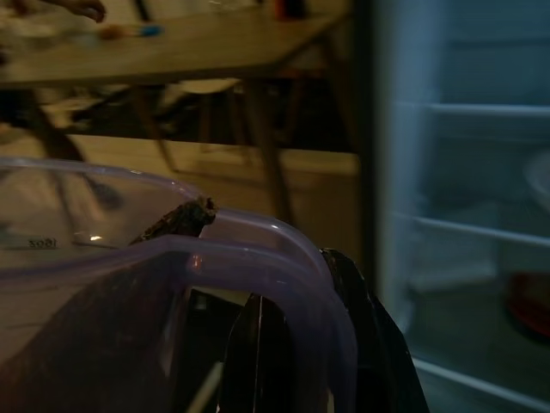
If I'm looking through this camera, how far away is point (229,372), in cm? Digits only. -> 6.5
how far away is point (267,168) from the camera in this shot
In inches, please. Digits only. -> 32.0
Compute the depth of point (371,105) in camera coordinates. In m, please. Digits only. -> 0.322
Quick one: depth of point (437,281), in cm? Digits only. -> 59.6
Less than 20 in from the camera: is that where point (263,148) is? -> No
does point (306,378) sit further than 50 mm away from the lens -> Yes
